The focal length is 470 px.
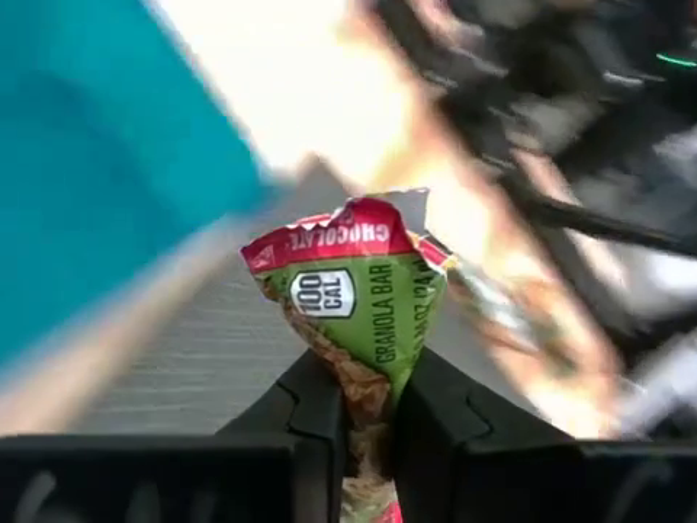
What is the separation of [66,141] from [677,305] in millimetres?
681

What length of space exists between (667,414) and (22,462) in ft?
2.261

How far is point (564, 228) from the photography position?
56.4 centimetres

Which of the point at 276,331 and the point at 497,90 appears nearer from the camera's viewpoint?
the point at 276,331

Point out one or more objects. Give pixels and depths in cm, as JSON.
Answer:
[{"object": "wrapper", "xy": [366, 392], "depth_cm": 7.6}, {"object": "green-and-red granola bar", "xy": [355, 291], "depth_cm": 7.4}]

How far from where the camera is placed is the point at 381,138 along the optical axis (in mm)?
418

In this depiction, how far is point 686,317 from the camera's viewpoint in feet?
1.919

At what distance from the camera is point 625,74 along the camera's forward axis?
438 millimetres

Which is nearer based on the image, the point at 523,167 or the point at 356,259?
the point at 356,259

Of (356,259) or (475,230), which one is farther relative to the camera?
(475,230)

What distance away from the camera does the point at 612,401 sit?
551 millimetres

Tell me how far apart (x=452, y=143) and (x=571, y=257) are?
0.215 meters

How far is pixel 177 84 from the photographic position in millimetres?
223

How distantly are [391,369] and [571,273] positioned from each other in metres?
0.577

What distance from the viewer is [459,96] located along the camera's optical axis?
20.51 inches

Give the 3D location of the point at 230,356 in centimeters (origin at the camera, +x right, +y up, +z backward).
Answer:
(-6.2, -5.0, -24.4)

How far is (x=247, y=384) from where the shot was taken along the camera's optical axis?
0.245 m

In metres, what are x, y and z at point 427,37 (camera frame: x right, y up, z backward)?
(0.087, 0.250, -0.529)
